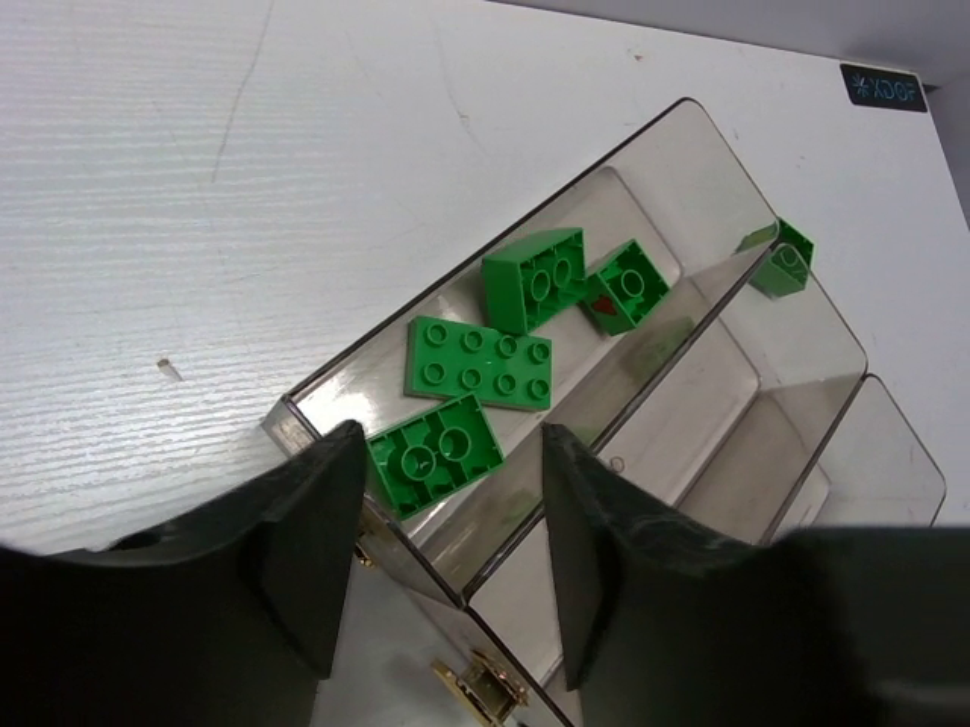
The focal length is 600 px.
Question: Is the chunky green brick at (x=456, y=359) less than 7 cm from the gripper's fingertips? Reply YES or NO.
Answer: NO

